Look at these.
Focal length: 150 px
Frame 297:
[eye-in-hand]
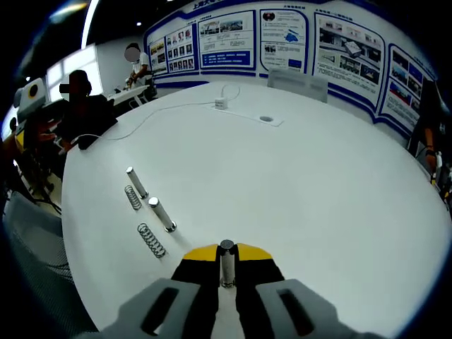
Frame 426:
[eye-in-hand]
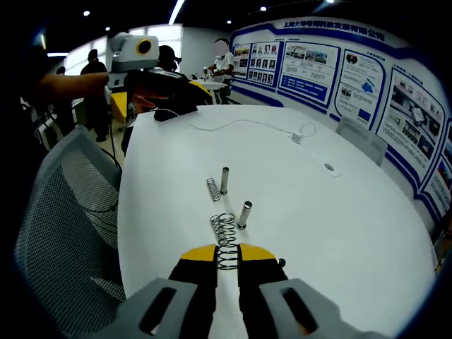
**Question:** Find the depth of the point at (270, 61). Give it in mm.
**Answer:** 2371 mm

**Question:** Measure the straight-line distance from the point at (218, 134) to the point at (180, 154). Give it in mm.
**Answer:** 178 mm

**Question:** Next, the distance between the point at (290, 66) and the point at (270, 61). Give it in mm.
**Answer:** 577 mm

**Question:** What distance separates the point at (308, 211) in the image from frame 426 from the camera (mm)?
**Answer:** 277 mm

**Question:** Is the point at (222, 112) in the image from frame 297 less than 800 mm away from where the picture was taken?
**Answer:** Yes

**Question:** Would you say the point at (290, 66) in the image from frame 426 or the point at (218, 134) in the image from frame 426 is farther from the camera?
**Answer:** The point at (290, 66) in the image from frame 426

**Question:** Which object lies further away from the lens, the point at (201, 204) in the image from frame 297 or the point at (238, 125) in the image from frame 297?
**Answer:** The point at (238, 125) in the image from frame 297

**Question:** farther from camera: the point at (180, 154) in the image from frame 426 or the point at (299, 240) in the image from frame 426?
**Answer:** The point at (180, 154) in the image from frame 426

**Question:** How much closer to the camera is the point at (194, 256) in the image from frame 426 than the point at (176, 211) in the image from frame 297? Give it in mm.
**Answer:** 116 mm

